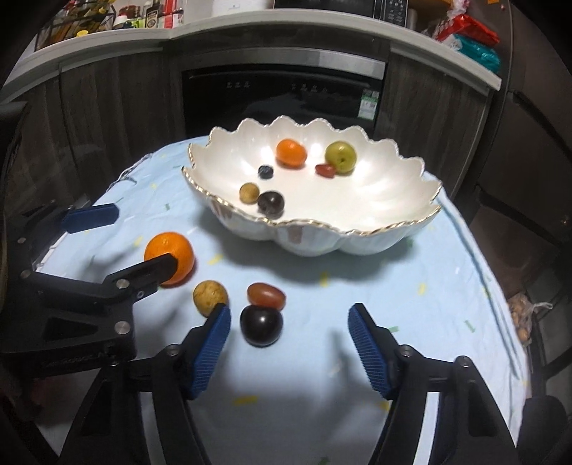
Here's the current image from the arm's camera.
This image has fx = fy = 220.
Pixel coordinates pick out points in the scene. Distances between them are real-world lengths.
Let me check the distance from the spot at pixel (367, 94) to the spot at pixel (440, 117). Approximately 21.9 cm
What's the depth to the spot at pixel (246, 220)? Approximately 14.3 cm
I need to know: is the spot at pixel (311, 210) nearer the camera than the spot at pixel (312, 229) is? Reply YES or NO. NO
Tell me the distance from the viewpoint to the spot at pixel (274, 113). Approximately 53.9 cm
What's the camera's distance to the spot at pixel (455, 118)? Approximately 40.1 cm
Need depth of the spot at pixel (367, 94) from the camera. Approximately 44.4 cm
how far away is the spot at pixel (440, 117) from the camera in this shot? Approximately 41.9 cm
